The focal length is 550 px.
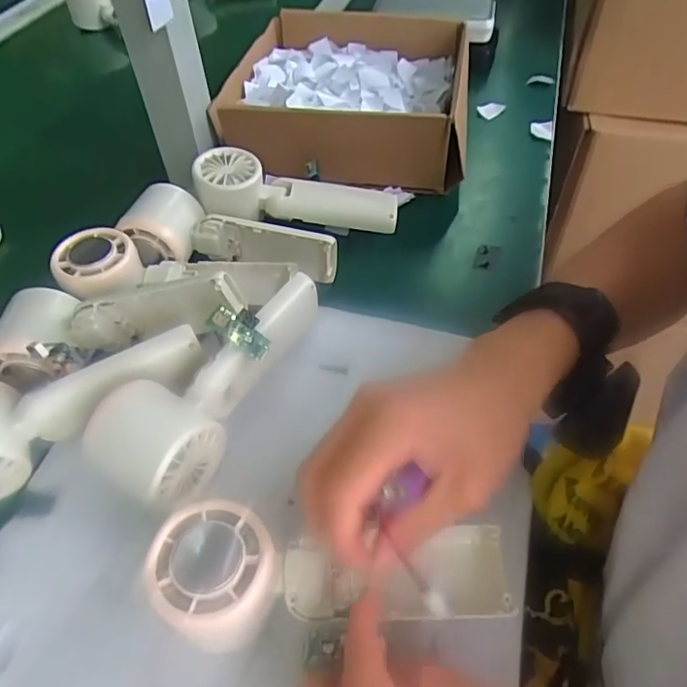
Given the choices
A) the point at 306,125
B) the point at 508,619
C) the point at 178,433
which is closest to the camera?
the point at 508,619

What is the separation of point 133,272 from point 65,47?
0.578 meters

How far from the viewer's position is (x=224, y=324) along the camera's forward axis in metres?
0.317

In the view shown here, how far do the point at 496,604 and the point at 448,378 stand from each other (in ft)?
0.350

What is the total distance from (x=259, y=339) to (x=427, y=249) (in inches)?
7.77

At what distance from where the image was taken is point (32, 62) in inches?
31.30

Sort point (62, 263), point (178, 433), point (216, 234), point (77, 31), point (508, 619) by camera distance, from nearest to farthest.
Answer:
point (508, 619)
point (178, 433)
point (62, 263)
point (216, 234)
point (77, 31)

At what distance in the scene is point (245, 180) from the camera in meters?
0.428

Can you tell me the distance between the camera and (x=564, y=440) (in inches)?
12.06

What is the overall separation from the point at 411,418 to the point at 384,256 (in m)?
0.244

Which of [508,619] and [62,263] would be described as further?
[62,263]

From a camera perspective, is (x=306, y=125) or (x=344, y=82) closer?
(x=306, y=125)

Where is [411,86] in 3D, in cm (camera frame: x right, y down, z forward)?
(6.8, -25.7, 55.2)

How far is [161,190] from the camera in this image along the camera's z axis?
1.377ft

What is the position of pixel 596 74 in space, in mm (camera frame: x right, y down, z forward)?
(333, -355, 728)

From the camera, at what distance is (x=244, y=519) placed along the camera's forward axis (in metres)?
0.255

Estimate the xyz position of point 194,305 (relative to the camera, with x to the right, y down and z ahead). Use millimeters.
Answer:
(-95, -24, 351)

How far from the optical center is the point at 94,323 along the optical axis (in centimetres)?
34.2

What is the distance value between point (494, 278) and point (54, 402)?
0.330 m

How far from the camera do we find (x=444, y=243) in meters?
0.460

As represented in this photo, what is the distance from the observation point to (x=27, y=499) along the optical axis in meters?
0.315

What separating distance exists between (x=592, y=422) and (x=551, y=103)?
41.7 centimetres

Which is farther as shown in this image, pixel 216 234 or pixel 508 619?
pixel 216 234
